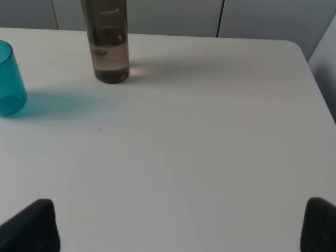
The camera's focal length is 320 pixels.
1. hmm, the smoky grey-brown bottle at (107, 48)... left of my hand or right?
left
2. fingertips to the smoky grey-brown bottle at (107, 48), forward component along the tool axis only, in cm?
42 centimetres
